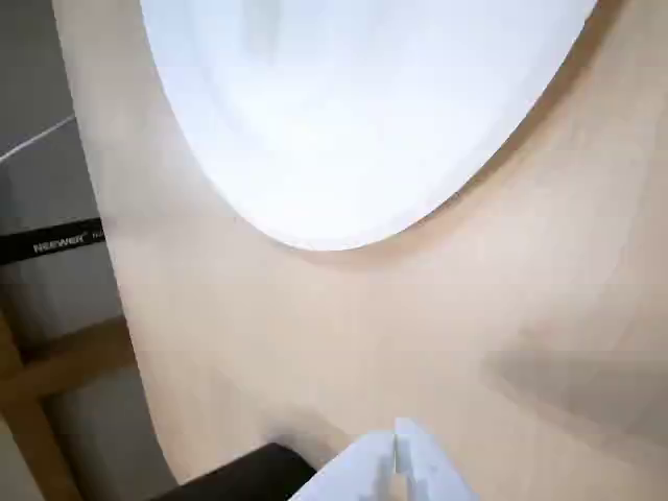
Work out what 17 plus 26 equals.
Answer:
43
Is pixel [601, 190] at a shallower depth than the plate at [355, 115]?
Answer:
yes
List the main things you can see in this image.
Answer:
white plate, table, gripper, black strip
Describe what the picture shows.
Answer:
A camera looks down at a light wood-toned table with a rounded white object near the top edge and part of a gripper at the bottom.
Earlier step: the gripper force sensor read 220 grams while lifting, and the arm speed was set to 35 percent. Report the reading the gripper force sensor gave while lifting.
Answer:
The gripper force sensor read 220 grams.
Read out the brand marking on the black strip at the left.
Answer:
NEEWER
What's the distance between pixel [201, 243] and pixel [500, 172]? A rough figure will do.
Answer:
16 cm
